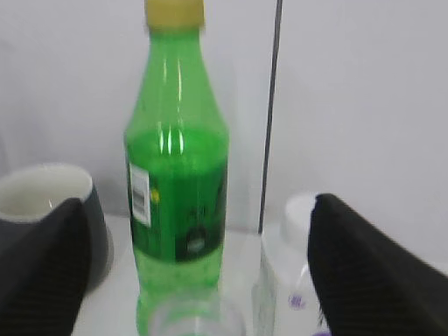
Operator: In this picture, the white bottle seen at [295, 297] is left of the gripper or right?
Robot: right
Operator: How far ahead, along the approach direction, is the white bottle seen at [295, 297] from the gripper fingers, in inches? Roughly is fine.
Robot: 3
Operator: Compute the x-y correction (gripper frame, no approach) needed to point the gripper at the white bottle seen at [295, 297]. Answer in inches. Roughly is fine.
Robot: 2 to the right and 4 down
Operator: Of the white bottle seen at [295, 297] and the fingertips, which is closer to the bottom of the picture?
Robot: the white bottle seen at [295, 297]
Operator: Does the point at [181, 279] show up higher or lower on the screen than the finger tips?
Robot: lower
